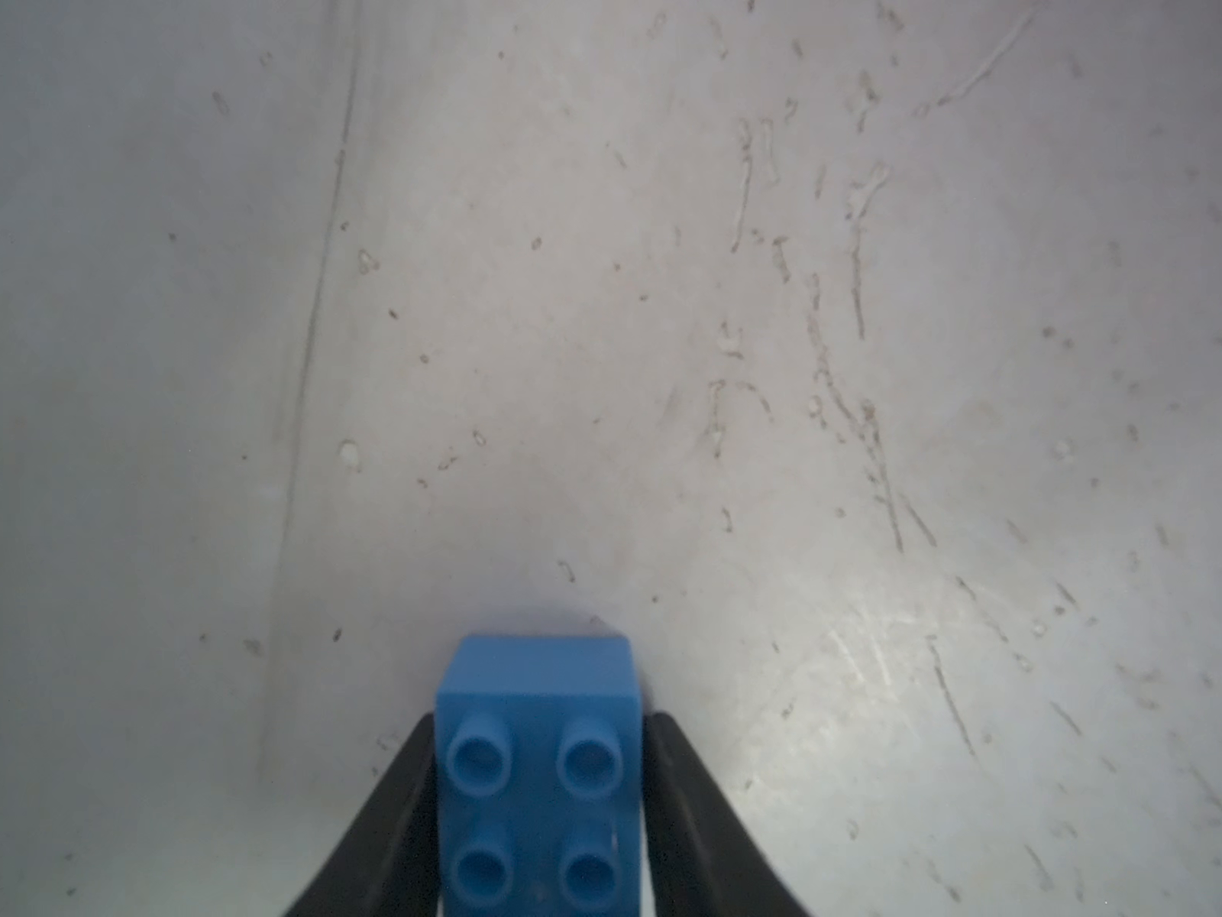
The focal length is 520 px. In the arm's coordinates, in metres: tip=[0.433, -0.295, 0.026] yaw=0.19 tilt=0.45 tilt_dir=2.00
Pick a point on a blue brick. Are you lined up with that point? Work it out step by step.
Blue brick: at (537, 711)
Going straight down, the gripper lands at: (554, 743)
Offset right in the picture ≈ 0.000 m
Offset up in the picture ≈ 0.014 m
Picture right, in the arm's axes = (cos(yaw), sin(yaw)) = (cos(0.19), sin(0.19)) = (0.982, 0.189)
Picture up, in the arm's axes = (-sin(yaw), cos(yaw)) = (-0.189, 0.982)
Move = offset right * picture right + offset up * picture up = 0.000 * (0.982, 0.189) + 0.014 * (-0.189, 0.982) = (-0.003, 0.014) m
Goal = tip + move = (0.433, -0.295) + (-0.003, 0.014) = (0.430, -0.281) m
Distance to move = sqrt((-0.003)^2 + 0.014^2) = 0.014 m
Lined up (within 0.02 m)? 0.014 < 0.02, so yes
